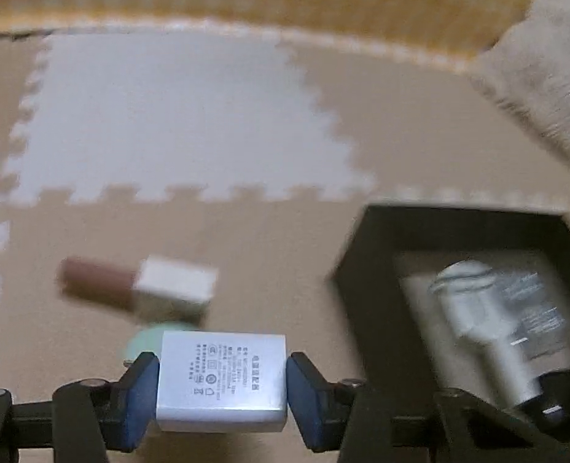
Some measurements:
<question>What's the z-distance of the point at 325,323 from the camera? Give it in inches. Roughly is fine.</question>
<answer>11 inches</answer>
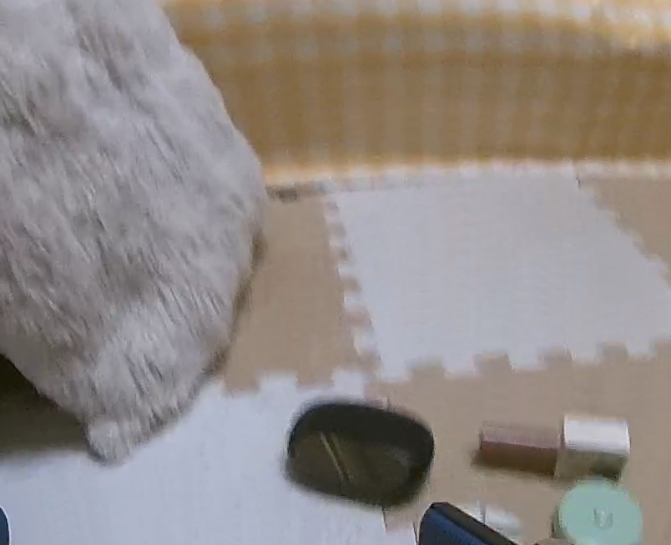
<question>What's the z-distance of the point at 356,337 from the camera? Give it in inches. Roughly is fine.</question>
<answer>17 inches</answer>
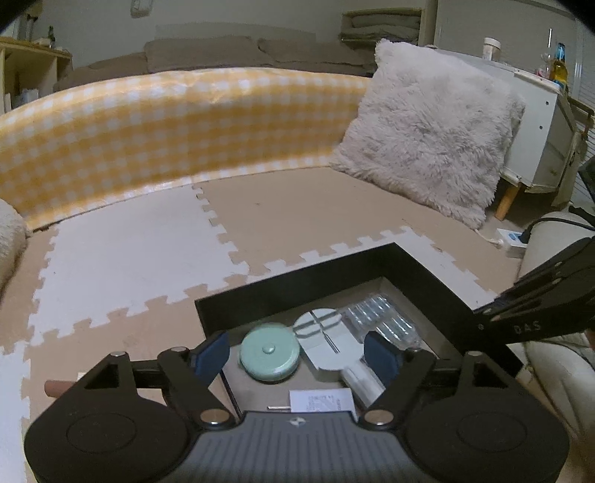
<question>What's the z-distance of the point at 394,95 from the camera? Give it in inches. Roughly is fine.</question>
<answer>18 inches</answer>
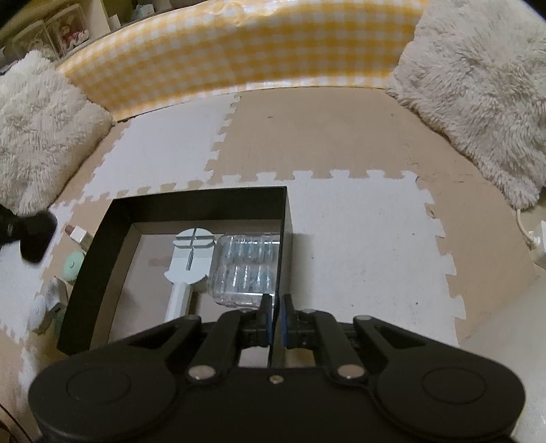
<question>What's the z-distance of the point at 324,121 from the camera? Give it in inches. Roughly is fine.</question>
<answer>15 inches</answer>
